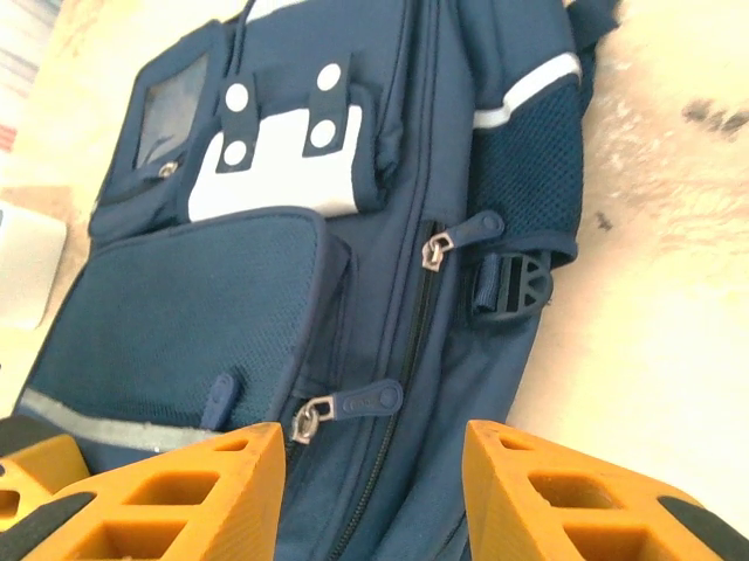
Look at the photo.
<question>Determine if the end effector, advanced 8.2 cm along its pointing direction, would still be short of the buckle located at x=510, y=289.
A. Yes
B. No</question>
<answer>A</answer>
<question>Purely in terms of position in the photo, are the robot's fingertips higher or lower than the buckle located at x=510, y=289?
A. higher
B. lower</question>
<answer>B</answer>
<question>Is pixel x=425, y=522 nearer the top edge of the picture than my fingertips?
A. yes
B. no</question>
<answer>B</answer>
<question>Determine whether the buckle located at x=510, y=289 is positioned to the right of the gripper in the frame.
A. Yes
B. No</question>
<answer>A</answer>
